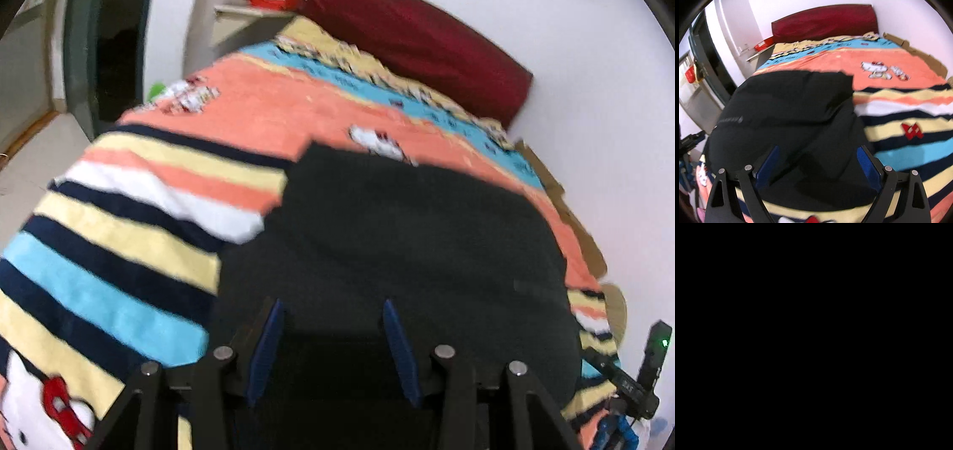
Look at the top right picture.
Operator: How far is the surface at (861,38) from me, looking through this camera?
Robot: 82.7 cm
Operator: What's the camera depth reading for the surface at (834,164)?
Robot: 13.5 cm
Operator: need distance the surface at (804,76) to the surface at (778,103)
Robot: 8.0 cm
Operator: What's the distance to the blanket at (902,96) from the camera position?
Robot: 25.6 cm
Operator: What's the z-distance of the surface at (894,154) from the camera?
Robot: 16.0 cm
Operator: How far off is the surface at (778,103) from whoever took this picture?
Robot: 17.0 cm
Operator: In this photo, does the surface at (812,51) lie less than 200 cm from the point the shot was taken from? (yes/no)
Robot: yes
